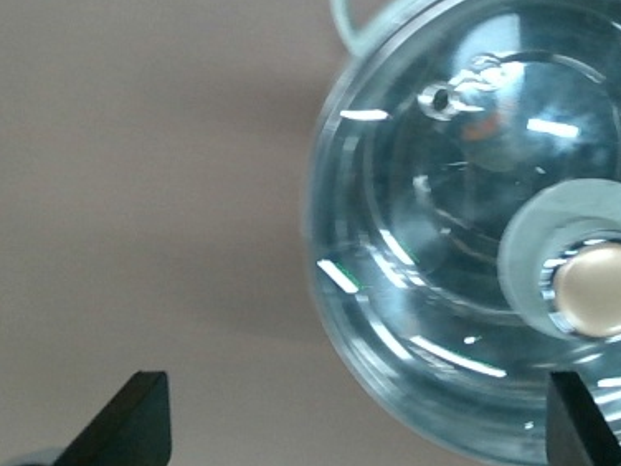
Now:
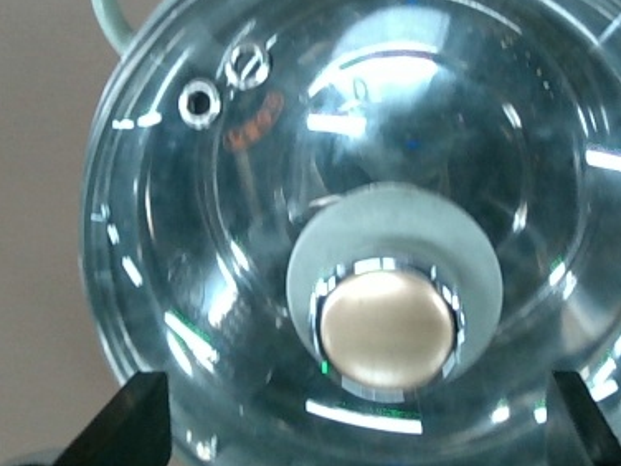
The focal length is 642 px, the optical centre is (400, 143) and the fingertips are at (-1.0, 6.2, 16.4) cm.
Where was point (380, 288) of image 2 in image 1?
[607, 258]
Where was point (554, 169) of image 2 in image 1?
out of view
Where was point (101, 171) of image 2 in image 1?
[335, 154]
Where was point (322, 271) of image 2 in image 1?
[543, 243]
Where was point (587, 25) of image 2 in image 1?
out of view
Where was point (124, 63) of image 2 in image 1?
[364, 61]
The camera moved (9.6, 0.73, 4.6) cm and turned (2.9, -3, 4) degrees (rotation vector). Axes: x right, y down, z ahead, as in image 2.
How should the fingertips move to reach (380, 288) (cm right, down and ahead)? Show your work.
Match in image 1: (607, 258)
Lens distortion: small
Corrected for the turn = (607, 258) rotated by (-2.9, 3, -4) degrees = (656, 278)
Shift in x = 656 - 380 = 276 px
Pixels from centre = 656 - 400 = 256 px
Depth = (focal length * move right - pixels from centre * move ahead) / shift = (642 * 9.6 - 256 * 4.6) / 276 = (6163.2 - 1177.6) / 276 = 4985.6 / 276 = 18.1 cm
Right of the camera = (x - centre x) * depth / focal length = (380 - 400) * 18.1 / 642 = -0.6 cm
Down from the camera = (y - centre y) * depth / focal length = (288 - 143) * 18.1 / 642 = 4.1 cm
From the fingertips = (right, down, depth) - fingertips = (-0.6, 4.1, 18.1) - (-1.0, 6.2, 16.4) = (0.4, -2.1, 1.7) cm
Between the fingers? no
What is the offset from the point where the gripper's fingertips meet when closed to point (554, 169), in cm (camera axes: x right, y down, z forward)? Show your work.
Match in image 1: out of view, so can't triangulate
Depth by eye: about 30.7 cm
Right of the camera = (x - centre x) * depth / focal length = (554 - 400) * 30.7 / 642 = 7.4 cm
Down from the camera = (y - centre y) * depth / focal length = (169 - 143) * 30.7 / 642 = 1.2 cm
From the fingertips = (right, down, depth) - fingertips = (7.4, 1.2, 30.7) - (-1.0, 6.2, 16.4) = (8.4, -5.0, 14.3) cm
Between the fingers? no
